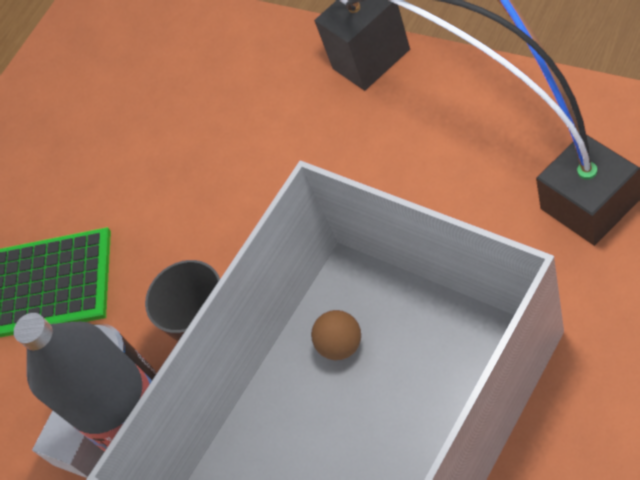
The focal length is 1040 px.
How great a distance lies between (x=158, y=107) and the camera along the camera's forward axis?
4.805ft

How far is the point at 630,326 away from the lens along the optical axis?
112.4 cm

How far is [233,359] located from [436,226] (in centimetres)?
27.3

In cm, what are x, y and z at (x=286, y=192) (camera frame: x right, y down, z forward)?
(-3.6, -5.1, 112.4)

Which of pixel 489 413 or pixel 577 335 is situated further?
pixel 577 335

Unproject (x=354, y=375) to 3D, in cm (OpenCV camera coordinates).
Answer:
(3.9, 15.3, 117.5)

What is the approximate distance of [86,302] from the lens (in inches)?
51.34

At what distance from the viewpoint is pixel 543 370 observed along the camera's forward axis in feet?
3.685

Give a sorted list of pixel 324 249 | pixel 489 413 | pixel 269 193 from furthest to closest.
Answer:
pixel 269 193 → pixel 324 249 → pixel 489 413

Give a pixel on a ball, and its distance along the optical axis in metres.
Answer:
[336,335], 1.147 metres

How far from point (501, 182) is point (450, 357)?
23.6 cm

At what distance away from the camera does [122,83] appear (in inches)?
59.31

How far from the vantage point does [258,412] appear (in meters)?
1.182

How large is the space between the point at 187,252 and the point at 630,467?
59.4cm

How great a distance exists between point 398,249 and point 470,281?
3.59 inches

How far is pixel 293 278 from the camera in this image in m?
1.206

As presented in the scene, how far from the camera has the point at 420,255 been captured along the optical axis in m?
1.163
